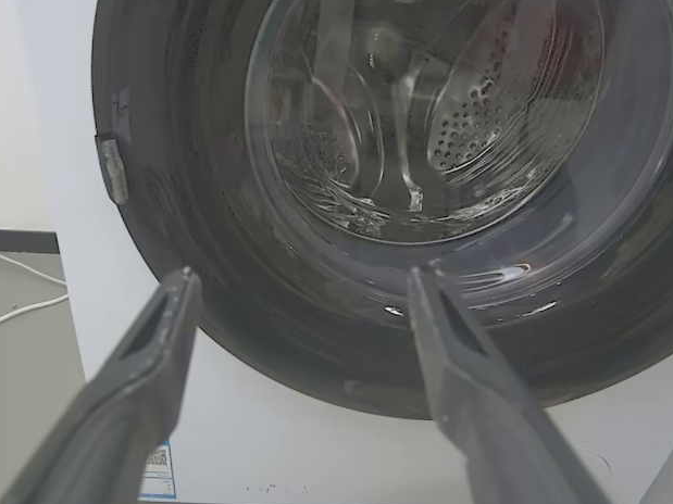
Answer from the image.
* **depth at point (x=344, y=474):** 61.2 cm
* **depth at point (x=351, y=393):** 47.9 cm
* **depth at point (x=269, y=329):** 44.9 cm
* **depth at point (x=266, y=271):** 43.3 cm
* **depth at point (x=53, y=89):** 35.7 cm
* **depth at point (x=191, y=217):** 39.5 cm
* **point (x=269, y=329)–point (x=351, y=393) distance:** 9.8 cm
* **depth at point (x=306, y=255):** 44.4 cm
